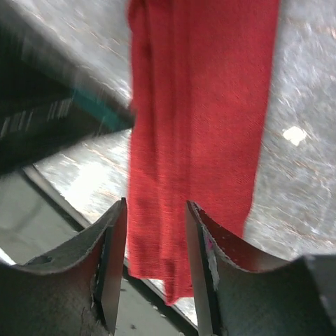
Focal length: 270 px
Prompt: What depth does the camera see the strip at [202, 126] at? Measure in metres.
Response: 0.179 m or so.

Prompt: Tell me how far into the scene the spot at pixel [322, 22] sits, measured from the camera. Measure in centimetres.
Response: It's roughly 16.1 cm from the lens.

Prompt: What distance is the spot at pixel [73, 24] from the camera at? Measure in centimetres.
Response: Roughly 20.9 cm.

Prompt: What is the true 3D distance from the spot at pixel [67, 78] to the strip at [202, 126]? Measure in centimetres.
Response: Estimated: 9.5 cm.

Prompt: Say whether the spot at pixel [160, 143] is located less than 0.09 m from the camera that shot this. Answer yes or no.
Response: No

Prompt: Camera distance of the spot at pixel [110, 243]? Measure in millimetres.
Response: It's 93 mm away.

